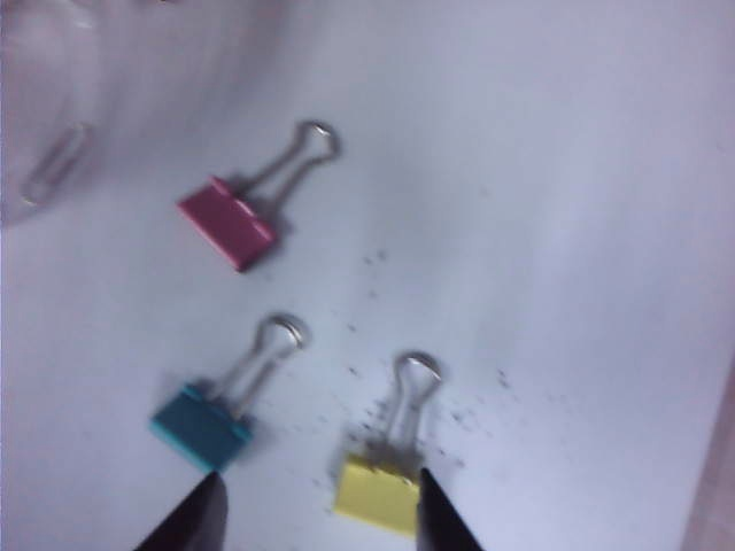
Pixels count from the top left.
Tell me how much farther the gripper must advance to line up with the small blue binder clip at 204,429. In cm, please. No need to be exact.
4

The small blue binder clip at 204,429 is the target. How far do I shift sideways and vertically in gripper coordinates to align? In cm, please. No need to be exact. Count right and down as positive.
[-4, 4]

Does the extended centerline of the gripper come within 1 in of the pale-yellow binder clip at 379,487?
No

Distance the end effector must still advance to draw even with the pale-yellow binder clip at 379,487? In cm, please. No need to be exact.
3

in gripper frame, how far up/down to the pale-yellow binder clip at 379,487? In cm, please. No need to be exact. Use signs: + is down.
5

